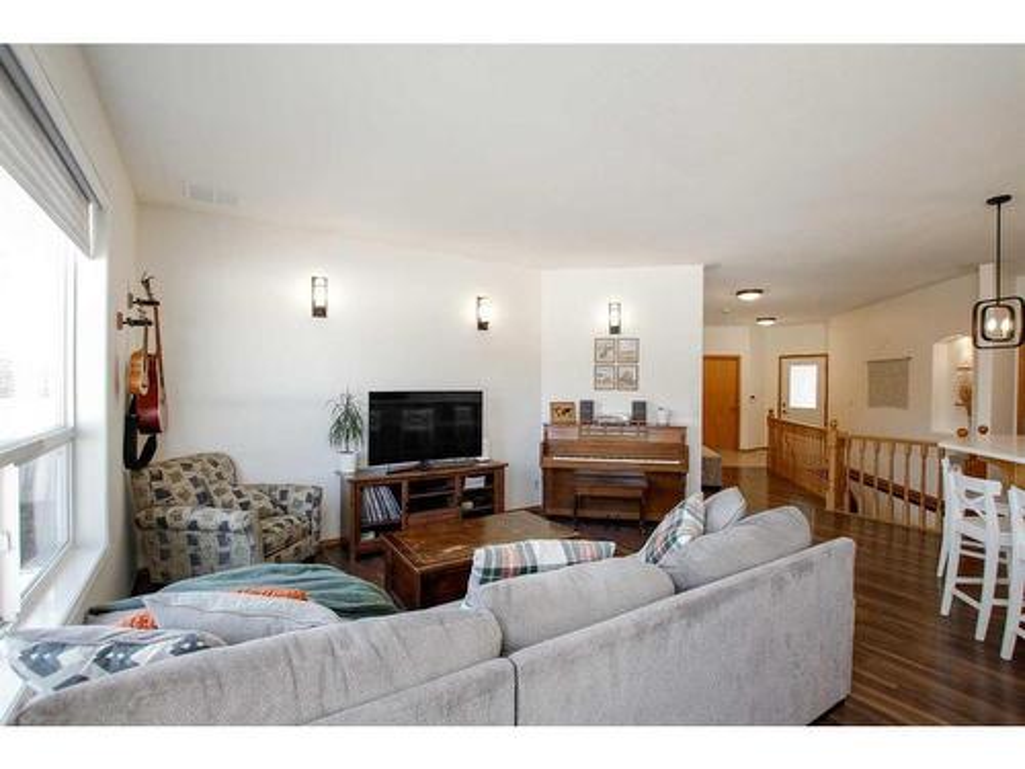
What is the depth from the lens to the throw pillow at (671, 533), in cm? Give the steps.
Edges: (637, 554), (705, 510)
Real size parallel to the image plane ≈ 30.5 cm
Size in pixels = √((705 - 637)² + (554 - 510)²) = 81 px
Focal length ≈ 500 px
Depth = focal length · real size / size in pixels = 500 · 30.5 / 81 = 188.3 cm
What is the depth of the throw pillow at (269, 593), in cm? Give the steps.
Edges: (238, 590), (308, 596)
Real size parallel to the image plane ≈ 21.4 cm
Size in pixels = √((308 - 238)² + (596 - 590)²) = 70 px
Depth = focal length · real size / size in pixels = 500 · 21.4 / 70 = 152.9 cm
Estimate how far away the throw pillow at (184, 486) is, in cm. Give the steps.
Edges: (149, 484), (212, 484)
Real size parallel to the image plane ≈ 38.8 cm
Size in pixels = 212 - 149 = 63 px
Depth = focal length · real size / size in pixels = 500 · 38.8 / 63 = 307.9 cm
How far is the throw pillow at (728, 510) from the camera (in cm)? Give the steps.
Edges: (725, 488), (725, 528)
Real size parallel to the image plane ≈ 16.2 cm
Size in pixels = 528 - 488 = 40 px
Depth = focal length · real size / size in pixels = 500 · 16.2 / 40 = 202.5 cm
